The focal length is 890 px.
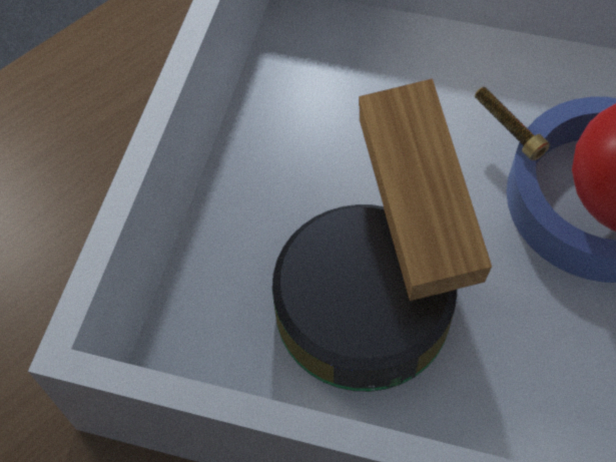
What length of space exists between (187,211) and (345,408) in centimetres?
13.4

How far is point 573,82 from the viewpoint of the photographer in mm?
503

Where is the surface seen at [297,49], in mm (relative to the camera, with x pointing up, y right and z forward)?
(106, -6, 520)

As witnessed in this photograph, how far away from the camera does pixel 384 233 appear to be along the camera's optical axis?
0.417 metres

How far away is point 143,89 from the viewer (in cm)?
51.2

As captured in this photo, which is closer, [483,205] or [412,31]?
[483,205]

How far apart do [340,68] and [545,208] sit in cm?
15.0

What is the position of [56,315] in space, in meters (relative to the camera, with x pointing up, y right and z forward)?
(-0.034, -0.102, 0.360)

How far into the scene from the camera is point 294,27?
0.529 metres

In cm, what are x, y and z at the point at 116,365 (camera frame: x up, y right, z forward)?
(-5.2, -7.5, 34.9)

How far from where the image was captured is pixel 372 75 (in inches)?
20.04

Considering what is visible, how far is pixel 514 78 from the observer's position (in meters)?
0.505

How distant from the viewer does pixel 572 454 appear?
0.398 meters

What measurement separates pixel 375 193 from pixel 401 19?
12.4 cm

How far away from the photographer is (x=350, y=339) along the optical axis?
0.391 metres

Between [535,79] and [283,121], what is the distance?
145 mm

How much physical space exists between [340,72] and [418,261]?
0.170 meters

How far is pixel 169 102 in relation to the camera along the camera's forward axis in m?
0.412

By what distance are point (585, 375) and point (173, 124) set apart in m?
0.225
